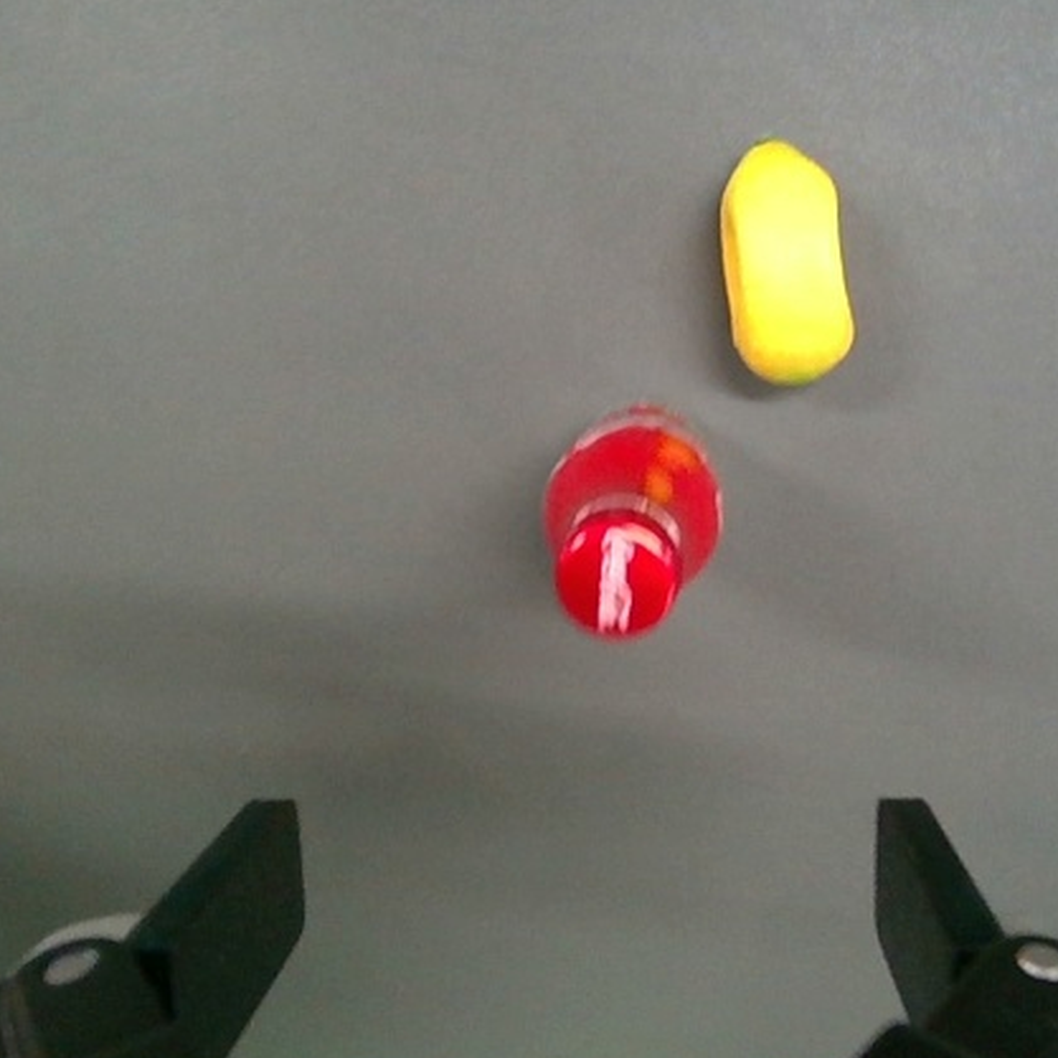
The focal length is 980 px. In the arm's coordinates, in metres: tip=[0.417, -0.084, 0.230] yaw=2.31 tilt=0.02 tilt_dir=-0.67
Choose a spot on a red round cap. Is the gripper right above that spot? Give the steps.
Red round cap: at (617, 572)
Going straight down, the gripper lands at: (629, 538)
Error right in the picture ≈ 0.005 m
Error up in the picture ≈ 0.028 m (as if seen from straight overhead; perspective puts the point's pixel below the landing spot)
Picture right, in the arm's axes = (cos(yaw), sin(yaw)) = (cos(2.31), sin(2.31)) = (-0.674, 0.739)
Picture up, in the arm's axes = (-sin(yaw), cos(yaw)) = (-0.739, -0.674)
Move = error right * picture right + error up * picture up = 0.005 * (-0.674, 0.739) + 0.028 * (-0.739, -0.674) = (-0.024, -0.015) m
New position = tip + move = (0.417, -0.084) + (-0.024, -0.015) = (0.393, -0.099) m
Length of the move = sqrt((-0.024)^2 + (-0.015)^2) = 0.028 m
Lined up (within 0.02 m)? 0.028 >= 0.02, so no
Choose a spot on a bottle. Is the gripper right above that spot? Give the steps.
Bottle: at (635, 496)
Going straight down, the gripper lands at: (629, 538)
Error right in the picture ≈ 0.008 m
Error up in the picture ≈ 0.041 m
Picture right, in the arm's axes = (cos(yaw), sin(yaw)) = (cos(2.31), sin(2.31)) = (-0.674, 0.739)
Picture up, in the arm's axes = (-sin(yaw), cos(yaw)) = (-0.739, -0.674)
Move = error right * picture right + error up * picture up = 0.008 * (-0.674, 0.739) + 0.041 * (-0.739, -0.674) = (-0.036, -0.022) m
New position = tip + move = (0.417, -0.084) + (-0.036, -0.022) = (0.381, -0.106) m
Length of the move = sqrt((-0.036)^2 + (-0.022)^2) = 0.042 m
Lined up (within 0.02 m)? 0.042 >= 0.02, so no
